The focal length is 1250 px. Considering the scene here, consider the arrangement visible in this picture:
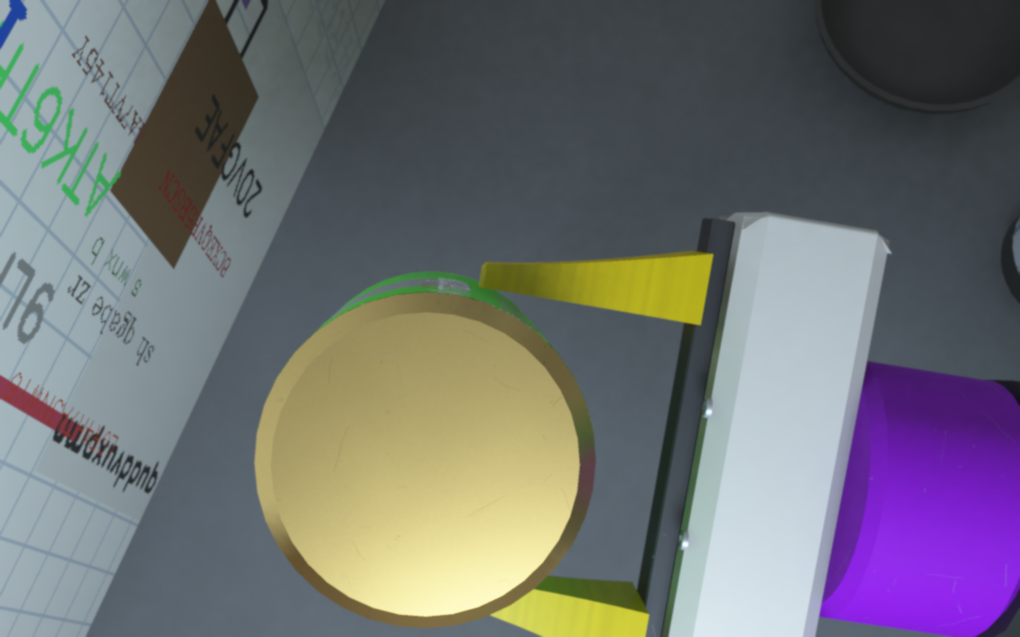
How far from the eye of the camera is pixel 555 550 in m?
0.271

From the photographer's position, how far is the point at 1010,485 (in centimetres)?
29.8

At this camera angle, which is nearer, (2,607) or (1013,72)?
(2,607)

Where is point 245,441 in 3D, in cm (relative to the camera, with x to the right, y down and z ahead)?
(-11.3, 5.3, 53.3)

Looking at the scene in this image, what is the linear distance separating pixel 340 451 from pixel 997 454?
0.518ft

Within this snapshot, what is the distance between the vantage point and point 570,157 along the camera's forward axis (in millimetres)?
570

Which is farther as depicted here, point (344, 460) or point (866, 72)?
point (866, 72)

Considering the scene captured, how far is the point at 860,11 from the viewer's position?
1.914ft

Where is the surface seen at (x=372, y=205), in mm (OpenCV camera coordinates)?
(-62, -51, 564)

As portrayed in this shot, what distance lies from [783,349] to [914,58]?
1.055 ft

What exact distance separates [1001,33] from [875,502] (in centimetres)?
35.6

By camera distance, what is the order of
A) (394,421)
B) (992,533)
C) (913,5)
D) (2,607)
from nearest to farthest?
(394,421)
(992,533)
(2,607)
(913,5)

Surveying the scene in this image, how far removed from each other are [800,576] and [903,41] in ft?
1.140

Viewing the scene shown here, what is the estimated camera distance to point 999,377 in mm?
536

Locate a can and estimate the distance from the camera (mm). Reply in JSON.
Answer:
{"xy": [425, 454], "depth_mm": 267}

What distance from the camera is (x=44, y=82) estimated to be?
337 millimetres

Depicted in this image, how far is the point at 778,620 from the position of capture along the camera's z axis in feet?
1.022

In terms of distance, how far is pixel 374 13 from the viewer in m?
0.588
